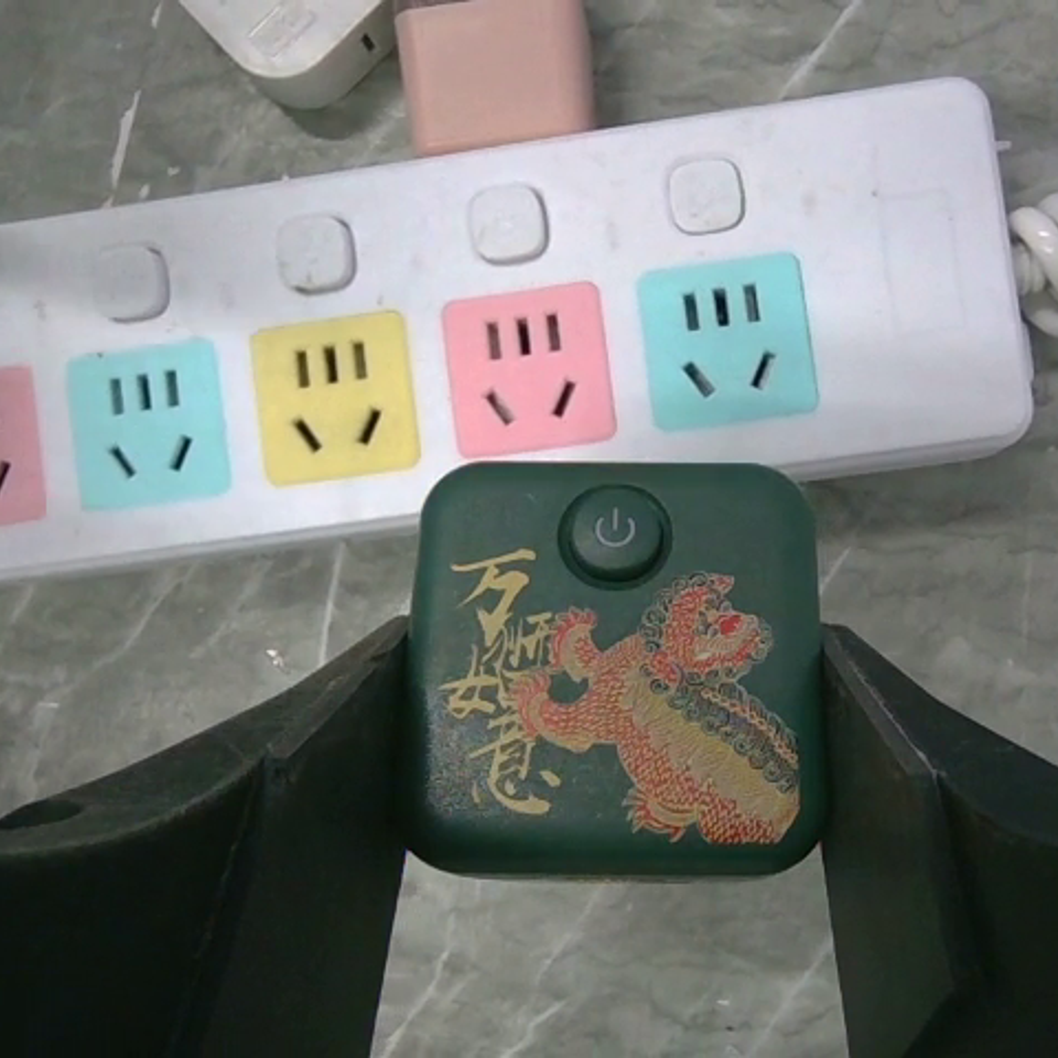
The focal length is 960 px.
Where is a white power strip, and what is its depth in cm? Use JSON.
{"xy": [375, 221], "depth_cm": 20.3}
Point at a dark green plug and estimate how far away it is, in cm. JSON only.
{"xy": [611, 706], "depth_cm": 12.6}
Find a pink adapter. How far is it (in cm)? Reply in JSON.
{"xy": [494, 67], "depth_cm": 20.6}
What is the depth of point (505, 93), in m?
0.206
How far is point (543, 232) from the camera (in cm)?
20.0
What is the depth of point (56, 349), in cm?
20.7
